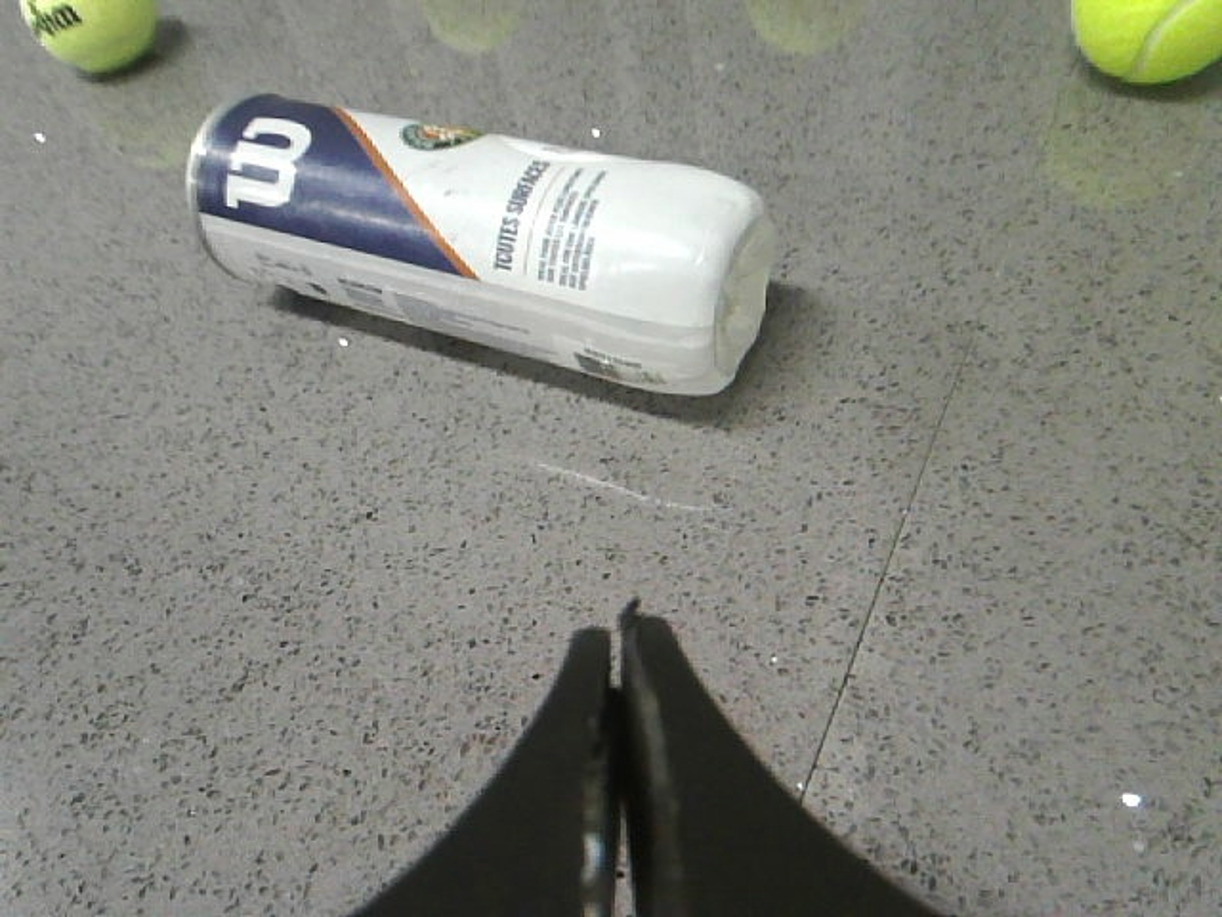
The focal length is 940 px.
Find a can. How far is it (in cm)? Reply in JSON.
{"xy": [604, 266], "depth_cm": 28.7}
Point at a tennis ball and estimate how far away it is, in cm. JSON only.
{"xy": [96, 37], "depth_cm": 51.8}
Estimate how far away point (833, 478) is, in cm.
30.3
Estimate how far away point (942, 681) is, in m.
0.257
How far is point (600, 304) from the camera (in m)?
0.290
